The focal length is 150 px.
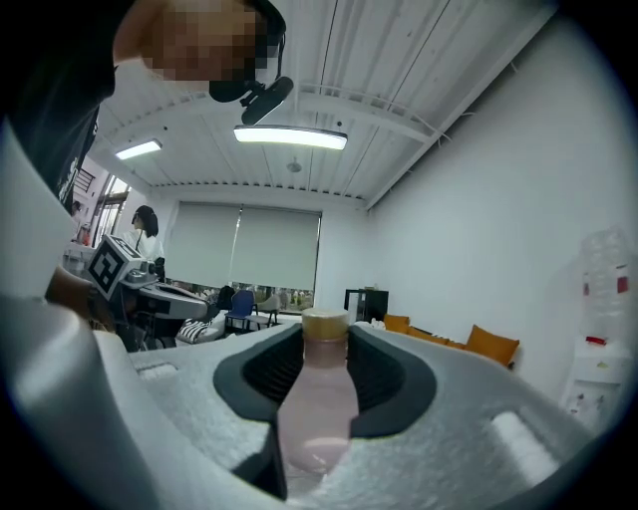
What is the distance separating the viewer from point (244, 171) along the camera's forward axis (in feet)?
8.54

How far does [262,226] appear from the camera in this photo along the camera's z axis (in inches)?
130.19

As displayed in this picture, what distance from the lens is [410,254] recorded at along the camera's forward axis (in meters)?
2.03

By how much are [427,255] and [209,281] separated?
4.17m

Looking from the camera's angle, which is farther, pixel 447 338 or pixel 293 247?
pixel 293 247

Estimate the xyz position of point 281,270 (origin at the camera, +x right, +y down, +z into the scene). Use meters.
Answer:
(-0.880, 0.400, 3.261)

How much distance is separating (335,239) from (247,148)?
244.6 cm

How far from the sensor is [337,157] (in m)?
2.20

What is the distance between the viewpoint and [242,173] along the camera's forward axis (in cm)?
266.5

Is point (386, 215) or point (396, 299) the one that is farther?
point (386, 215)

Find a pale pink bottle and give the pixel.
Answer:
(321, 404)

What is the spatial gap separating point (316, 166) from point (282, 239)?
5.621ft

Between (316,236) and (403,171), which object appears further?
(316,236)

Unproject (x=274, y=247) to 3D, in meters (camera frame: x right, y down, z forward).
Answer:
(-1.050, -0.113, 3.296)

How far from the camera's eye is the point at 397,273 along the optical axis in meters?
2.30

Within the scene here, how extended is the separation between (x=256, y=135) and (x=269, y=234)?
218.9 centimetres

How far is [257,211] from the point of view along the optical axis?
333.3cm

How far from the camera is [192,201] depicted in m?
3.00
